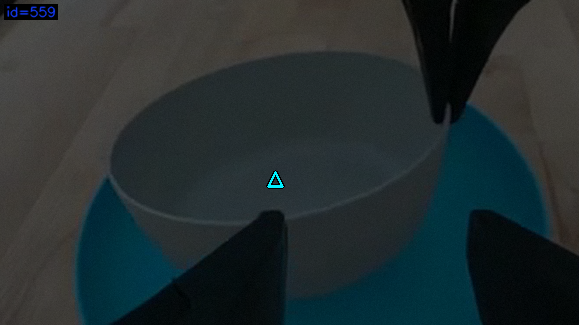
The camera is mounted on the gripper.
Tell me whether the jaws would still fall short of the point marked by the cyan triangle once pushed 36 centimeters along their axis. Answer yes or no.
No
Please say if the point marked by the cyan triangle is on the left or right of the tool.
Left
